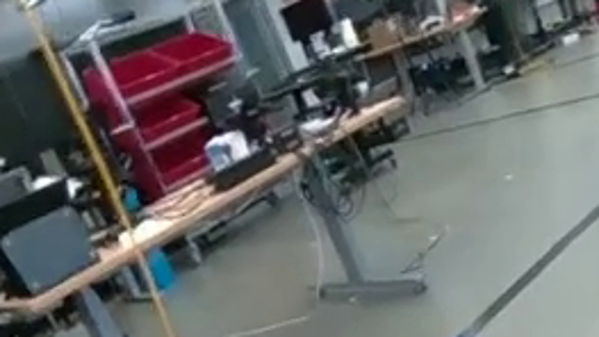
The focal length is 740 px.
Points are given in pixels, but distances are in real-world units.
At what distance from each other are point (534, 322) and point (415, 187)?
2274 mm

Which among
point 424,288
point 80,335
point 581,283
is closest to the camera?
point 581,283

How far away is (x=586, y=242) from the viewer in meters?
2.795

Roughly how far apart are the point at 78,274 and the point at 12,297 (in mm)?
194

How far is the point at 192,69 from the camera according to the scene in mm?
5262

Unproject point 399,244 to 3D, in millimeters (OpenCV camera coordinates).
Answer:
(504, 385, 3651)

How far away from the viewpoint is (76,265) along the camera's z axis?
219.1 cm

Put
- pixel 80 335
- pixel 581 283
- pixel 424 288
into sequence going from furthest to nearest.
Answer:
1. pixel 80 335
2. pixel 424 288
3. pixel 581 283

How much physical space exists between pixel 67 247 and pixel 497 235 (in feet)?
6.280

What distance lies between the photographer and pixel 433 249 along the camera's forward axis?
135.97 inches

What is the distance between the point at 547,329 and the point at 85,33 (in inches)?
156.38

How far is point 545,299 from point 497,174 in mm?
1760

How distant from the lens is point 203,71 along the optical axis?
528.2 centimetres

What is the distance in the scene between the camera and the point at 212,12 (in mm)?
5614

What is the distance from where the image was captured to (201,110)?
5230 mm

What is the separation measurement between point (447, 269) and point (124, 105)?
2.627 m

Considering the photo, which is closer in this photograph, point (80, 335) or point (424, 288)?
point (424, 288)

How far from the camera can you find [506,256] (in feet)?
9.820

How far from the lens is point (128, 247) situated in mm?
2274

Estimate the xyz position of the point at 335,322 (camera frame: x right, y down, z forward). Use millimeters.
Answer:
(156, 655, 3080)

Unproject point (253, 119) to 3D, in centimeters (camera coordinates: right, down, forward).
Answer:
(-18.9, -20.1, 325.4)
